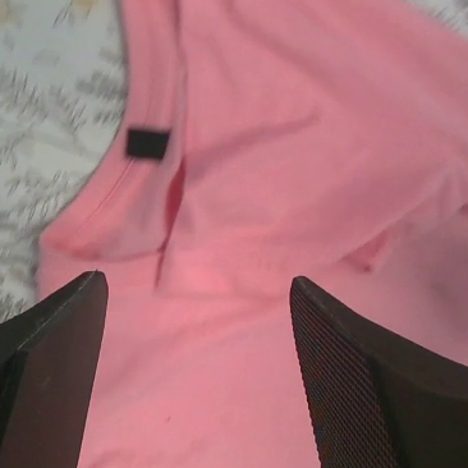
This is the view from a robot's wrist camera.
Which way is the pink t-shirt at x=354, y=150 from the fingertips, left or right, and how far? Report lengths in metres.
Compared with the fingertips, the pink t-shirt at x=354, y=150 sits off to the side by 0.089 m right.
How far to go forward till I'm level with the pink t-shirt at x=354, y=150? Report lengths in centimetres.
The gripper's remaining advance to be level with the pink t-shirt at x=354, y=150 is 13.3 cm.
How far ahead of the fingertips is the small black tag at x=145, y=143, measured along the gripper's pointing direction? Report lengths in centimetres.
The forward distance from the fingertips along the gripper's axis to the small black tag at x=145, y=143 is 11.1 cm.
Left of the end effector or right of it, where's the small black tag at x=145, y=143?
Relative to the gripper, the small black tag at x=145, y=143 is on the left.
